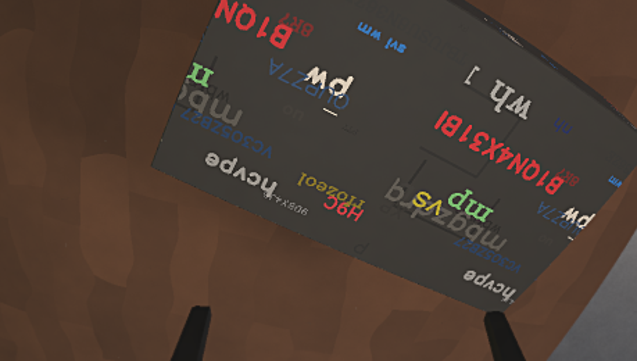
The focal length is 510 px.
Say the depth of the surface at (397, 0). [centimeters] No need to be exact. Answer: about 20 cm
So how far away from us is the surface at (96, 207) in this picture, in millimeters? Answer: about 341 mm
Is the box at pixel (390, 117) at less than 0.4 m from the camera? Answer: yes
